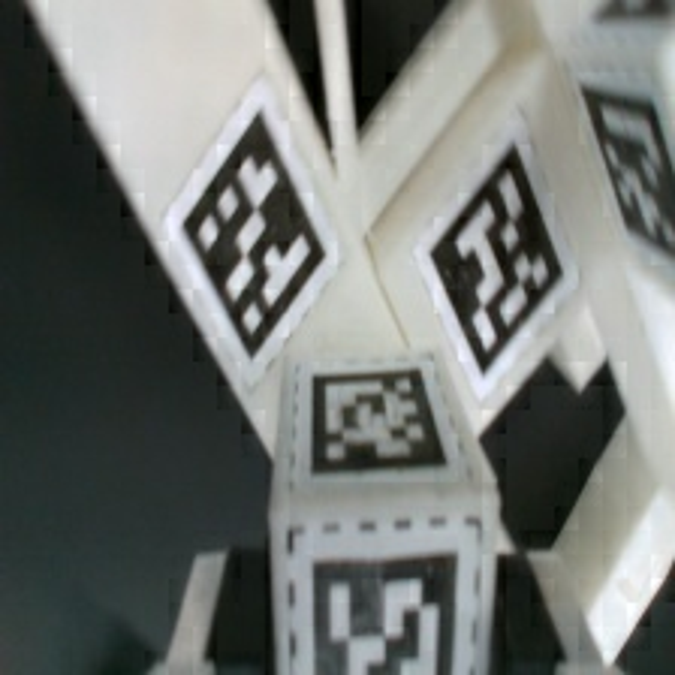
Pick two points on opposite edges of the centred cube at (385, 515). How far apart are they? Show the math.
Actual span ≈ 2.9 cm
Edges: (272, 515), (495, 515)
Span in the image = 495 − 272 = 223 px
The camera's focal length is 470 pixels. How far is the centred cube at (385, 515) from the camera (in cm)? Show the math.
Distance = focal length × actual span / span in the image = 470 × 2.9 / 223 = 6.1 cm
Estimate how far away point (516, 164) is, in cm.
9.7
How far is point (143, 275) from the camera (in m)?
0.19
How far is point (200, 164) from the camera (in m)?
0.09
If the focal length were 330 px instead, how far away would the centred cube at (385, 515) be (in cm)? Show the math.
Distance = focal length × actual span / span in the image = 330 × 2.9 / 223 = 4.3 cm
